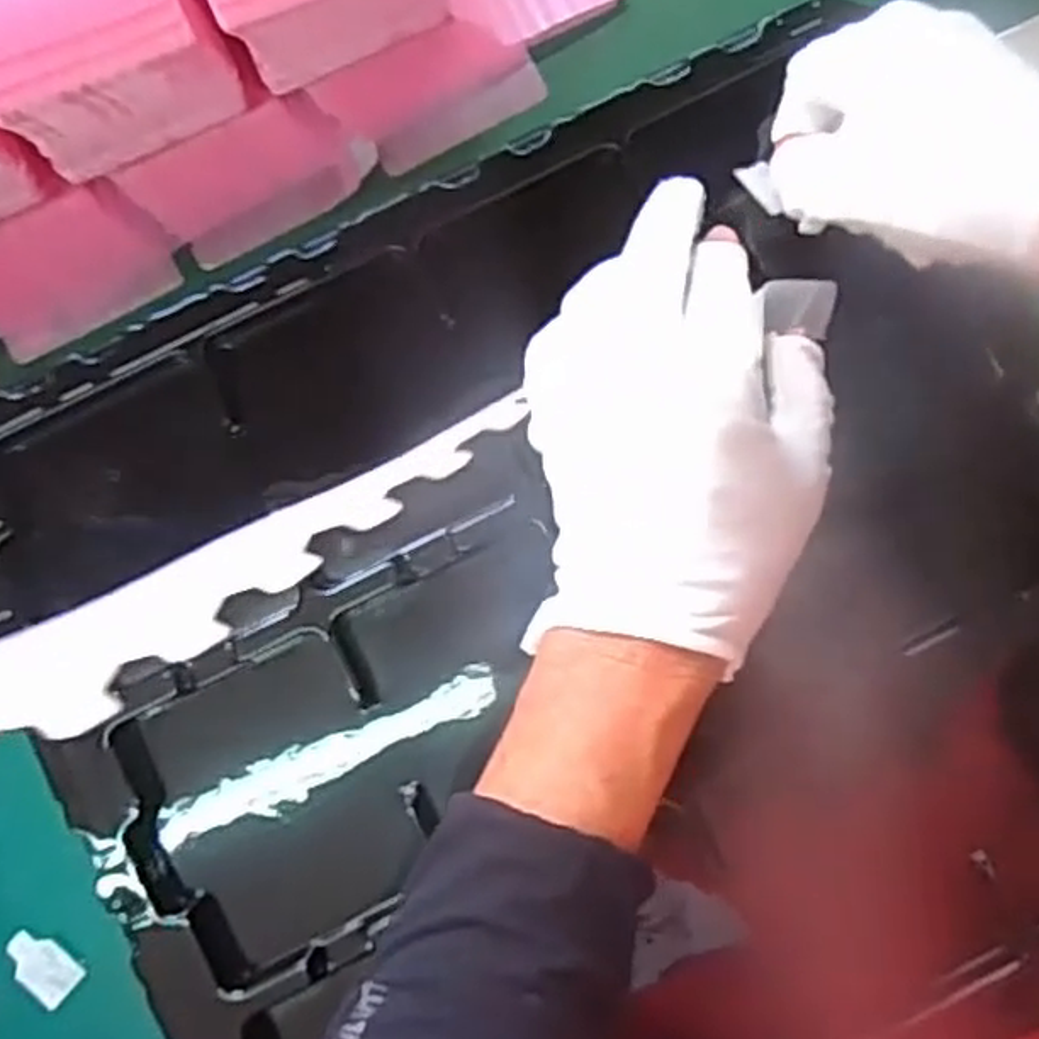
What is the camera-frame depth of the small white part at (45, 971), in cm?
39.9
